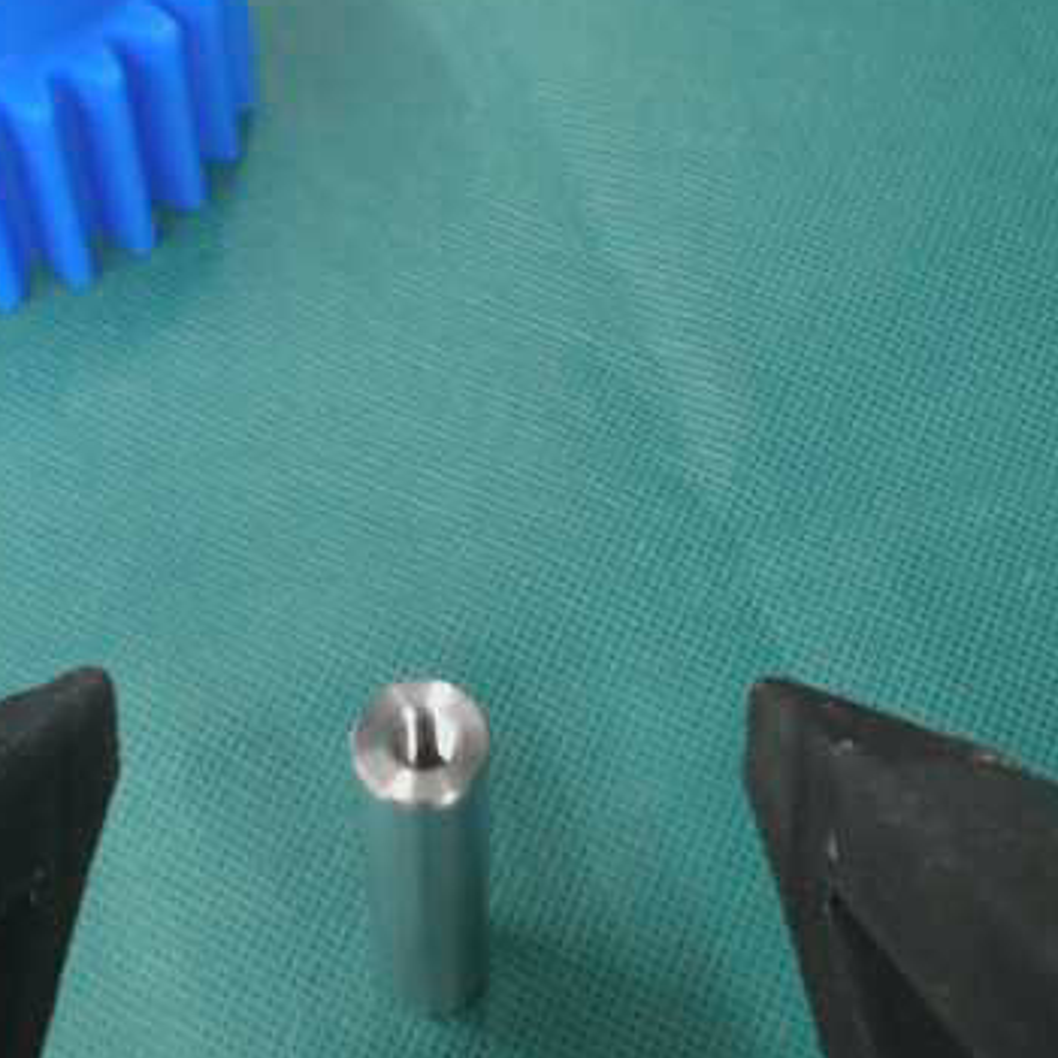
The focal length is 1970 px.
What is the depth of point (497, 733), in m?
0.22
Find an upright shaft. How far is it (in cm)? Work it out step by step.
Pixel: (427, 850)
Edges: (370, 849), (488, 849)
Span in pixels = 488 - 370 = 118 px
True span ~ 1.0 cm
Distance from the camera = focal length * true span / span in pixels = 1970 * 1.0 / 118 = 16.7 cm
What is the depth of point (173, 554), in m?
0.23
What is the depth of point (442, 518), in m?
0.23
